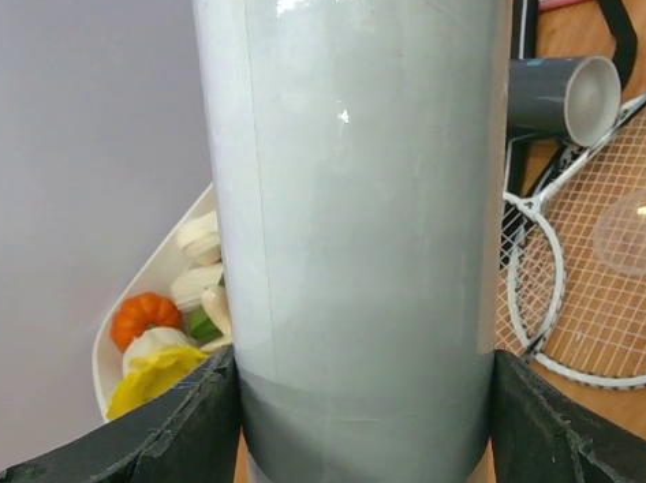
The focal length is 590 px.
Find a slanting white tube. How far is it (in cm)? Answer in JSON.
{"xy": [353, 48], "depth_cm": 9.3}
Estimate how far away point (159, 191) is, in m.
0.723
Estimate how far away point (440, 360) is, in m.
0.115
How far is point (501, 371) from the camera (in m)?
0.133
